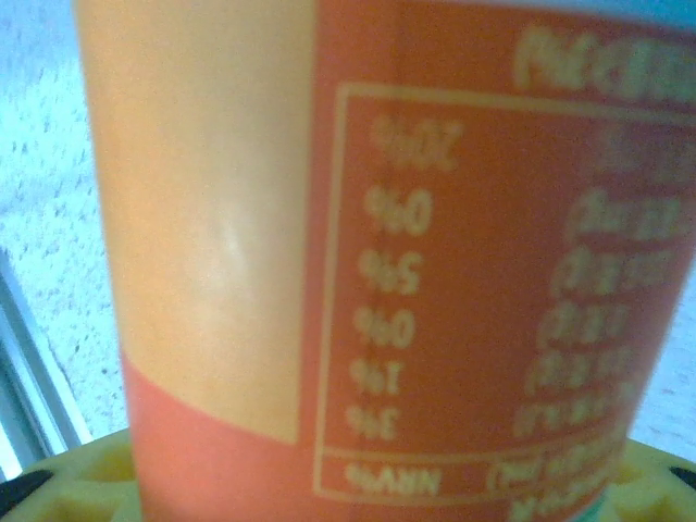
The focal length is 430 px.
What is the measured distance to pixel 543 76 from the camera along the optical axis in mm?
41

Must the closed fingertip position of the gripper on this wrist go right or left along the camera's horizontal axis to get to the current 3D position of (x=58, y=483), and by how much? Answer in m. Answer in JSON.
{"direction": "left", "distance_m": 0.041}

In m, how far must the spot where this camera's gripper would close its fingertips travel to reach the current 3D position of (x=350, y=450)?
0.046

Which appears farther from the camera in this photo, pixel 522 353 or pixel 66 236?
pixel 66 236

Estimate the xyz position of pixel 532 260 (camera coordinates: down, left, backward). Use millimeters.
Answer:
(-1, -20, -47)

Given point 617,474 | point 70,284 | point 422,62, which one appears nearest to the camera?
point 422,62

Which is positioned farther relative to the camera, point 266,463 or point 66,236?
point 66,236

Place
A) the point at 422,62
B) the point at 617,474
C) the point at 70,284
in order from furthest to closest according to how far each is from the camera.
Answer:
the point at 70,284
the point at 617,474
the point at 422,62

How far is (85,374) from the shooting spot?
0.228 meters

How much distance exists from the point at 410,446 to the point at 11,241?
0.275m

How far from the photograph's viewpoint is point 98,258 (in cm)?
23.6

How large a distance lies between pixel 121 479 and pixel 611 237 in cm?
7.4

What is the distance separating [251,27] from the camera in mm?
40

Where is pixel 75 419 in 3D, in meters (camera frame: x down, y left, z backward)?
(0.082, 0.146, -0.225)

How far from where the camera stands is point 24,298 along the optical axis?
0.233 m

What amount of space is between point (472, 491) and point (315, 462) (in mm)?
19

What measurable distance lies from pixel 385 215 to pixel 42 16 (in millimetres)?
318

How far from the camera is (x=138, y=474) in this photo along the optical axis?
0.061 m

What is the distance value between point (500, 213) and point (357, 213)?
1.5 centimetres

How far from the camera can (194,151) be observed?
0.144 feet

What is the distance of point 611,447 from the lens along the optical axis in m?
0.060

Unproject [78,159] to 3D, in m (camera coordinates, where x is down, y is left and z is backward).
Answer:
(-0.061, 0.156, -0.243)

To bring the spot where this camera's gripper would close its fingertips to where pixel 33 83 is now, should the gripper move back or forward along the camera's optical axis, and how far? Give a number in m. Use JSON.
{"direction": "forward", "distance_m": 0.156}

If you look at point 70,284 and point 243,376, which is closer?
point 243,376

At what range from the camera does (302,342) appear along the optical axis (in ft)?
0.152

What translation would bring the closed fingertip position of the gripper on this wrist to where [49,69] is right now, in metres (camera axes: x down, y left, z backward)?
(-0.151, 0.180, -0.157)
